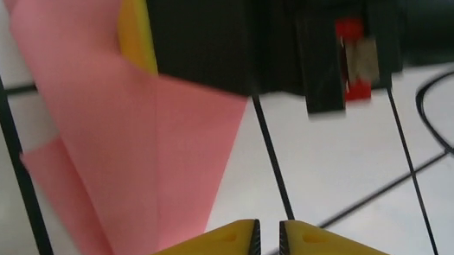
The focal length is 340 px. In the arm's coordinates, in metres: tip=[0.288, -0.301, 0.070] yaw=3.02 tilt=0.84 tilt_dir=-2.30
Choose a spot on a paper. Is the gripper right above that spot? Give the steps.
Paper: pixel (149, 139)
Going straight down, the gripper lands at: (190, 215)
Offset right in the image ≈ -0.019 m
Offset up in the image ≈ 0.031 m
Image right, in the arm's axes = (cos(yaw), sin(yaw)) = (cos(3.02), sin(3.02)) = (-0.993, 0.121)
Image up, in the arm's axes = (-sin(yaw), cos(yaw)) = (-0.121, -0.993)
Move = offset right × image right + offset up × image up = -0.019 × (-0.993, 0.121) + 0.031 × (-0.121, -0.993) = (0.015, -0.033) m
New position = tip + move = (0.288, -0.301) + (0.015, -0.033) = (0.303, -0.334) m
Distance to move = √(0.015² + (-0.033)²) = 0.036 m
Lined up (within 0.02 m)? 0.036 ≥ 0.02, so no
